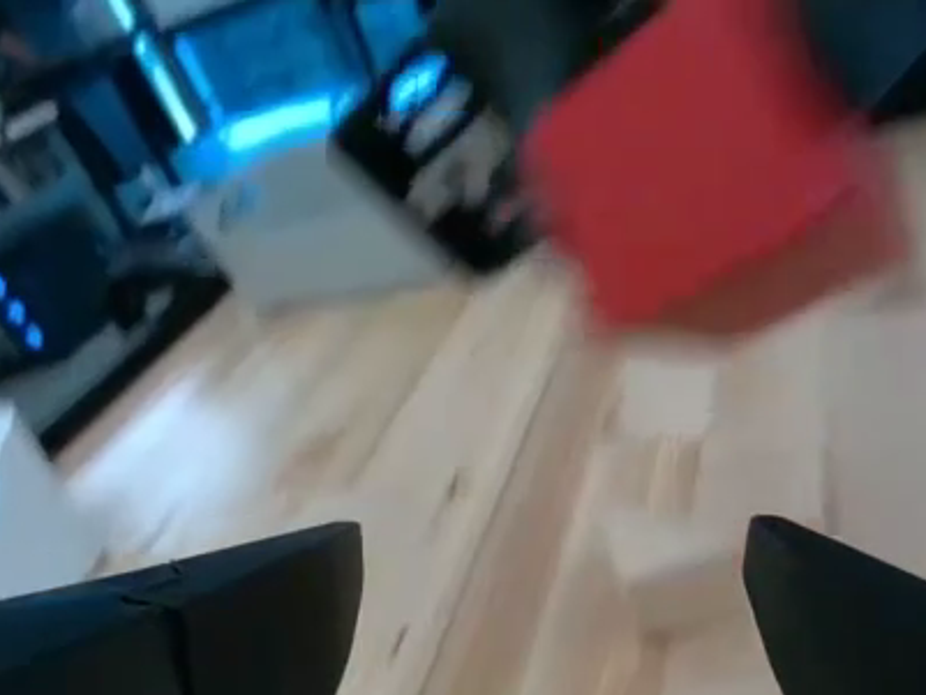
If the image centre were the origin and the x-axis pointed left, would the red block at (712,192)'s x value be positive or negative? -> negative
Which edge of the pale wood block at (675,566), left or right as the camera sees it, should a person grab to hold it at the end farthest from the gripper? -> right
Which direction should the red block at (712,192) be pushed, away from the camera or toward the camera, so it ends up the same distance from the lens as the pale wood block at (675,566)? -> away from the camera
